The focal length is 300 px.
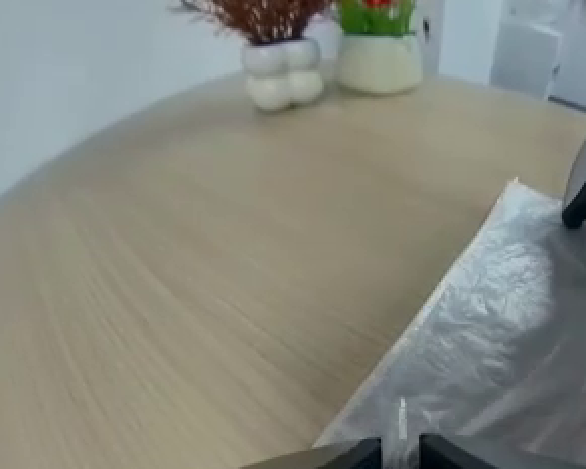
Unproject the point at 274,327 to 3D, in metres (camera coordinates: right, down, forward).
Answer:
(-0.010, 0.046, 0.152)

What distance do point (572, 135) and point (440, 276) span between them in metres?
0.318

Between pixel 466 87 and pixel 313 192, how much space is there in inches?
14.97

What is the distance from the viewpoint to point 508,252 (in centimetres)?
15.1

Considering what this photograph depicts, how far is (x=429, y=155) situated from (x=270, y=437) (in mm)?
253

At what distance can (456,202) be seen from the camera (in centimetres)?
19.9

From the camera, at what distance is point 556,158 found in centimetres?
23.0

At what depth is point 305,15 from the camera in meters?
0.351

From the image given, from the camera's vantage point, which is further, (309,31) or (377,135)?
(309,31)

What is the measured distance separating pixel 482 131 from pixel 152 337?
0.351 meters

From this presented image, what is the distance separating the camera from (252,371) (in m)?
0.136

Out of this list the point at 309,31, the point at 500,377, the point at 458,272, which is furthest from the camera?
the point at 309,31

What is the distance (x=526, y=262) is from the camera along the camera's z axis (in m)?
0.142

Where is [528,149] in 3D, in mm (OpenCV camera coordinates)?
(230, -98, 248)

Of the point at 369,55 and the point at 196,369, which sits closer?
the point at 196,369

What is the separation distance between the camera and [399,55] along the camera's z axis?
38.4cm

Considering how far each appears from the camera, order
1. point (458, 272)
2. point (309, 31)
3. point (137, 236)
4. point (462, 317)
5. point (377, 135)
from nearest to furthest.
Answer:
point (462, 317) → point (458, 272) → point (137, 236) → point (377, 135) → point (309, 31)

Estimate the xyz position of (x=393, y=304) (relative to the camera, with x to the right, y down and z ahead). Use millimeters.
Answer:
(50, 35, 145)

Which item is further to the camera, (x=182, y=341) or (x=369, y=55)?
(x=369, y=55)

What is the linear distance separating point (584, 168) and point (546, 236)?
2.12 inches

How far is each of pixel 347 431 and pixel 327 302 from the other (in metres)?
0.066

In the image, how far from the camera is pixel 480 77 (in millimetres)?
1010

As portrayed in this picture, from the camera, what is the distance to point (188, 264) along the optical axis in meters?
0.206
